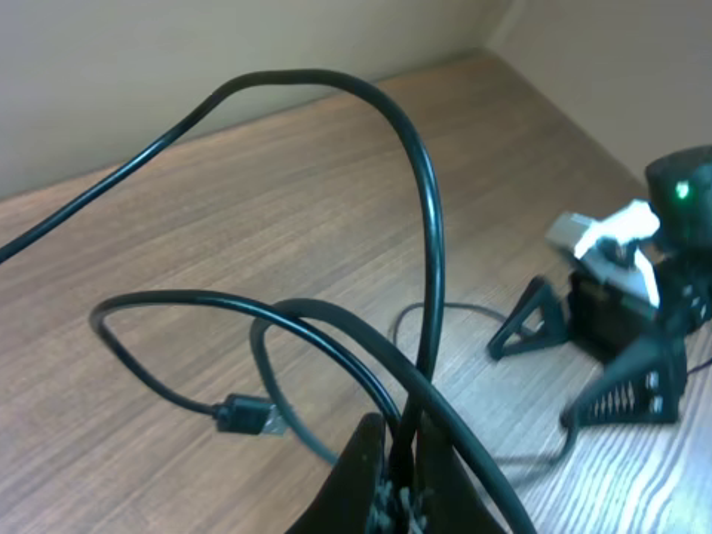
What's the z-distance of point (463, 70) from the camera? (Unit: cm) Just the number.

84.7

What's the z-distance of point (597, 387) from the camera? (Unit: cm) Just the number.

27.8

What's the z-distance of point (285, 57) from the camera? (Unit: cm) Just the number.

57.5

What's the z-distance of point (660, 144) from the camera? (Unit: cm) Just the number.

80.3

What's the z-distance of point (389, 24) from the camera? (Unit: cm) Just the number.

66.7

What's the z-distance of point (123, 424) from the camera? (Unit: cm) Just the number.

37.9

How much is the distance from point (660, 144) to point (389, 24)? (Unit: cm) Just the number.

52.6

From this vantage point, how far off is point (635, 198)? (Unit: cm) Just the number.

81.3

